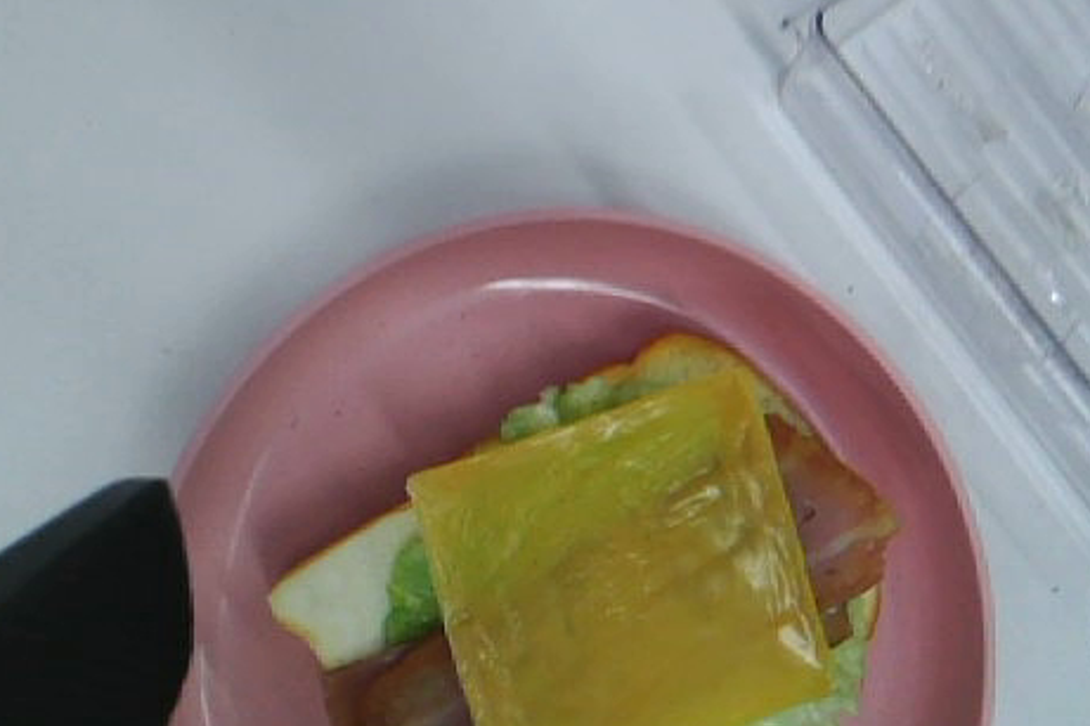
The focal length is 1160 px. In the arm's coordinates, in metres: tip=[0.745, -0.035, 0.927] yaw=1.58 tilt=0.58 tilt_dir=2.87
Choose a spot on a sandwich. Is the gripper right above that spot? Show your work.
Sandwich: at (589, 649)
Spot straight below the gripper: (502, 510)
Error right in the picture ≈ 0.022 m
Error up in the picture ≈ -0.032 m
Picture right, in the arm's axes = (cos(yaw), sin(yaw)) = (cos(1.58), sin(1.58)) = (-0.009, 1.000)
Picture up, in the arm's axes = (-sin(yaw), cos(yaw)) = (-1.000, -0.009)
Move = error right × picture right + error up × picture up = 0.022 × (-0.009, 1.000) + (-0.032) × (-1.000, -0.009) = (0.032, 0.022) m
New position = tip + move = (0.745, -0.035) + (0.032, 0.022) = (0.777, -0.013) m
Length of the move = √(0.032² + 0.022²) = 0.039 m
Lined up (within 0.02 m)? 0.039 ≥ 0.02, so no
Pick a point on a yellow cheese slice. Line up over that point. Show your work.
Yellow cheese slice: at (615, 554)
Spot straight below the gripper: (502, 510)
Error right in the picture ≈ 0.028 m
Error up in the picture ≈ -0.010 m
Picture right, in the arm's axes = (cos(yaw), sin(yaw)) = (cos(1.58), sin(1.58)) = (-0.009, 1.000)
Picture up, in the arm's axes = (-sin(yaw), cos(yaw)) = (-1.000, -0.009)
Move = error right × picture right + error up × picture up = 0.028 × (-0.009, 1.000) + (-0.010) × (-1.000, -0.009) = (0.010, 0.028) m
New position = tip + move = (0.745, -0.035) + (0.010, 0.028) = (0.755, -0.007) m
Length of the move = √(0.010² + 0.028²) = 0.030 m
Lined up before the move (within 0.02 m)? 0.030 ≥ 0.02, so no
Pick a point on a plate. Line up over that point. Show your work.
Plate: at (405, 365)
Spot straight below the gripper: (502, 510)
Error right in the picture ≈ -0.026 m
Error up in the picture ≈ 0.037 m
Picture right, in the arm's axes = (cos(yaw), sin(yaw)) = (cos(1.58), sin(1.58)) = (-0.009, 1.000)
Picture up, in the arm's axes = (-sin(yaw), cos(yaw)) = (-1.000, -0.009)
Move = error right × picture right + error up × picture up = -0.026 × (-0.009, 1.000) + 0.037 × (-1.000, -0.009) = (-0.037, -0.026) m
New position = tip + move = (0.745, -0.035) + (-0.037, -0.026) = (0.708, -0.061) m
Length of the move = √((-0.037)² + (-0.026)²) = 0.045 m
Lined up before the move (within 0.02 m)? 0.045 ≥ 0.02, so no
